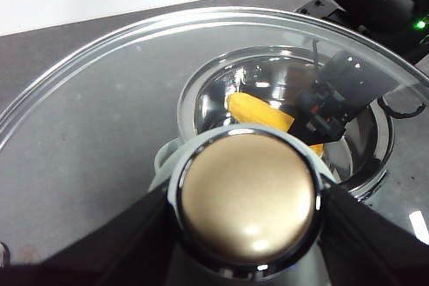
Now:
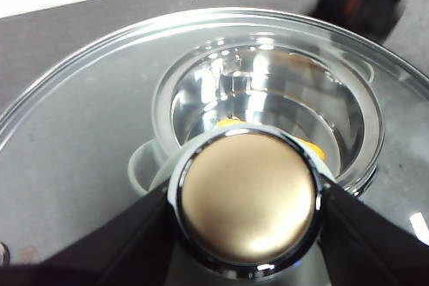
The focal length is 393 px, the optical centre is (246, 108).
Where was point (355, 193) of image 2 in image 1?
[361, 196]
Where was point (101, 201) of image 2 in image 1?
[125, 198]
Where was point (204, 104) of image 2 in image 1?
[226, 110]
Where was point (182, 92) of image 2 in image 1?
[205, 98]
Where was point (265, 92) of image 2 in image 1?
[282, 102]
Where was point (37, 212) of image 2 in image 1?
[67, 206]
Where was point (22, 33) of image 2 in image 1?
[59, 43]
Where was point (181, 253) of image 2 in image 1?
on the gripper
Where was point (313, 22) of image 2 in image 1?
[324, 29]
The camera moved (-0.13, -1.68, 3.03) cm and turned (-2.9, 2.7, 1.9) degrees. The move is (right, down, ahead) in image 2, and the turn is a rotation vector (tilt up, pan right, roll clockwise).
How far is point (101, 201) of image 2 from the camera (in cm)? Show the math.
Same point in image 1: (125, 198)
Lens distortion: small
With the camera's turn undone = (125, 198) rotated by (2.9, -2.7, -1.9) degrees = (109, 183)
Shift in y = 183 - 201 = -18 px
Pixels from centre = 183 - 108 = 75 px
Depth = (focal length * move down - pixels from centre * move ahead) / shift = (393 * (-1.68) - 75 * 3.03) / (-18) = (-660.24 - 227.25) / (-18) = -887.49 / (-18) = 49.3 cm
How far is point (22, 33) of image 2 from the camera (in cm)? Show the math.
Same point in image 1: (59, 43)
Lens distortion: small
With the camera's turn undone = (59, 43) rotated by (2.9, -2.7, -1.9) degrees = (31, 27)
Shift in x = 31 - 22 = 9 px, too small to triangulate
Depth ~ 66.7 cm
